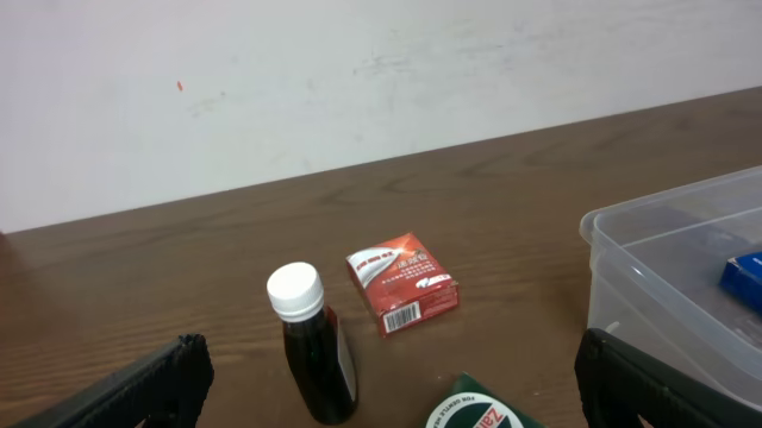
**Question:** Sweeping a ruler's edge bottom-to-top across the picture, which object does it meet first, the white cap at pixel (294, 285) or the bottle at pixel (318, 356)?
**Answer:** the bottle

**Question:** To close the sideways distance to the white cap at pixel (294, 285), should the arm shift right or left as seen by the wrist camera?
**Answer:** left

